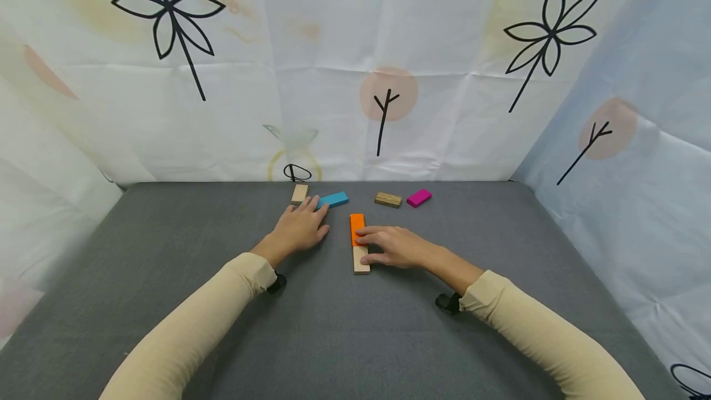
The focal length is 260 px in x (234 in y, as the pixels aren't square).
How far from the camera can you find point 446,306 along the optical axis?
419mm

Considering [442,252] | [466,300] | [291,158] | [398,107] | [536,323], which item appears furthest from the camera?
[291,158]

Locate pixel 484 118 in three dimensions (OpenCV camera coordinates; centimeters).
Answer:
(27.1, -19.1, 55.7)

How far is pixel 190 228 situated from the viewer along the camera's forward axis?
0.55 metres

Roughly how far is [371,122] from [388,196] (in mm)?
195

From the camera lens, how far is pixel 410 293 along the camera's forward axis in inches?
18.58

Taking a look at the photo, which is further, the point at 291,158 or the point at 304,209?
the point at 291,158

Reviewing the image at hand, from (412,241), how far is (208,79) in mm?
465

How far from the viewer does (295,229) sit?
44.7 cm

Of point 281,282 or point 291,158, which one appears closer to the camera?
point 281,282

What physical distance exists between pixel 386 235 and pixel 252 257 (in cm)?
21.4

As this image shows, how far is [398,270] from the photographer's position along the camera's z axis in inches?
19.89

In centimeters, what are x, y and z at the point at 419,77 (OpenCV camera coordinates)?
(11.6, -25.3, 48.7)

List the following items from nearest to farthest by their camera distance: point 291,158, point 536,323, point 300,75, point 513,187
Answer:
1. point 536,323
2. point 300,75
3. point 291,158
4. point 513,187

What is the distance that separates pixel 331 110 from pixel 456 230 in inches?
15.39

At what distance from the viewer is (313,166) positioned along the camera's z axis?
632 millimetres

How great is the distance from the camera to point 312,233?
468mm

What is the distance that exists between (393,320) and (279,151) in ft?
1.48

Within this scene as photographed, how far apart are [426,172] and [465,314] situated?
366mm

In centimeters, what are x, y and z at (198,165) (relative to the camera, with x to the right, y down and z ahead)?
(-35.6, -8.3, 58.2)

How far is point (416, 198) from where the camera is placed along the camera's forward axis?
62.2cm

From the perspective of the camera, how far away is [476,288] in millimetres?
354
